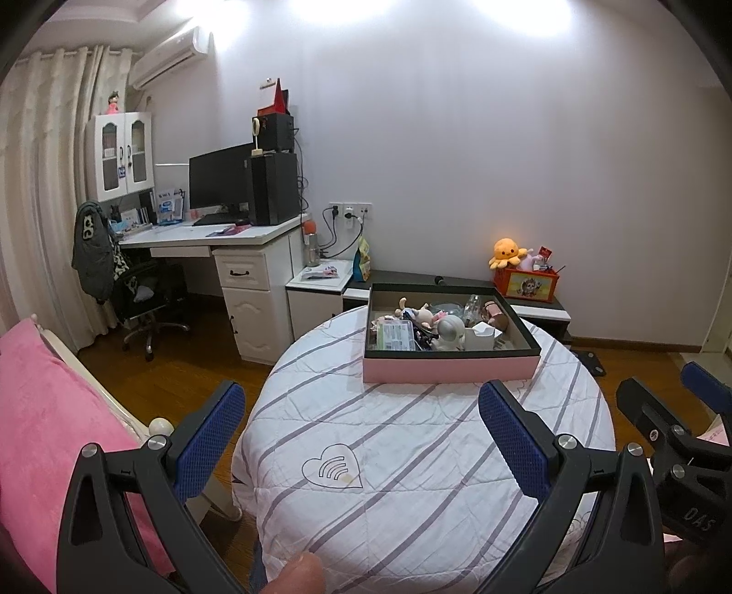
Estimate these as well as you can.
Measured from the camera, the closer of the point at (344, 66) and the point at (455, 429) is the point at (455, 429).
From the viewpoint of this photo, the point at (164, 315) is 1.74 metres away.
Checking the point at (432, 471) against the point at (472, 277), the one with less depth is the point at (432, 471).
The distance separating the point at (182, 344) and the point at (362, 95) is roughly 1.88 metres.
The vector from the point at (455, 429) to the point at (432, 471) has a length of 0.07 metres.
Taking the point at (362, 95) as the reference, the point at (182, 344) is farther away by 0.39 metres.
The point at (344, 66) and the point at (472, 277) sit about 1.42 metres from each other.
